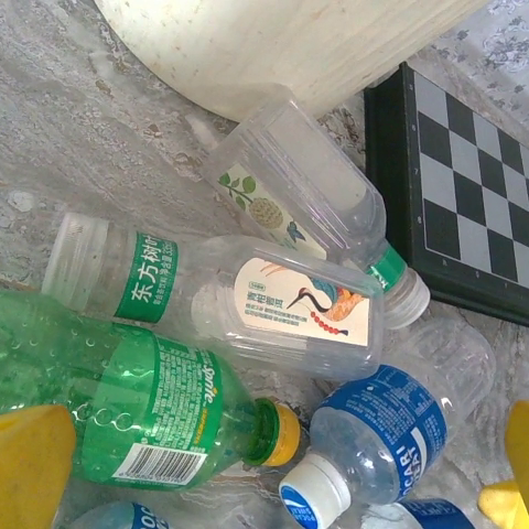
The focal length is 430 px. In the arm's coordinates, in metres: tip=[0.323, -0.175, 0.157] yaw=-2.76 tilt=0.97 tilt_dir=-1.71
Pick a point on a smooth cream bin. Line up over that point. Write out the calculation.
Smooth cream bin: at (255, 45)
Going straight down, the gripper lands at: (156, 425)
Gap right in the picture ~ 0.029 m
Gap up in the picture ~ 0.183 m
Picture right, in the arm's axes = (cos(yaw), sin(yaw)) = (cos(-2.76), sin(-2.76)) = (-0.928, -0.372)
Picture up, in the arm's axes = (-sin(yaw), cos(yaw)) = (0.372, -0.928)
Move = gap right * picture right + gap up * picture up = 0.029 * (-0.928, -0.372) + 0.183 * (0.372, -0.928) = (0.041, -0.181) m
Goal = tip + move = (0.323, -0.175) + (0.041, -0.181) = (0.364, -0.356) m
Length of the move = sqrt(0.041**2 + (-0.181)**2) = 0.186 m
Already lined up (within 0.02 m)? 0.186 >= 0.02, so no
